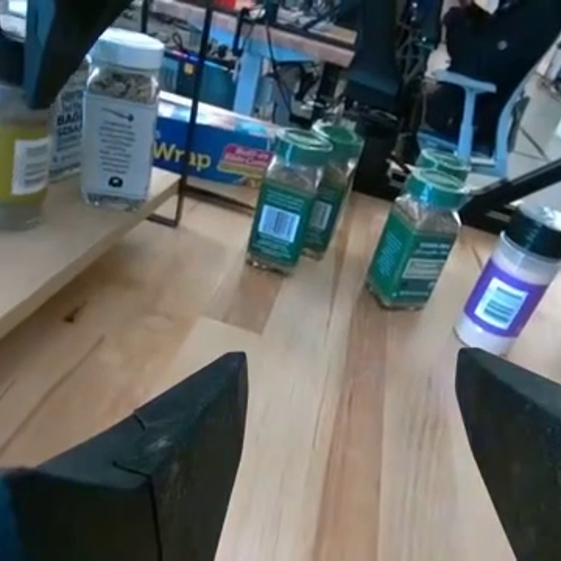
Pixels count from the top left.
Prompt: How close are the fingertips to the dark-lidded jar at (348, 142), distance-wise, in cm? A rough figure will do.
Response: 33

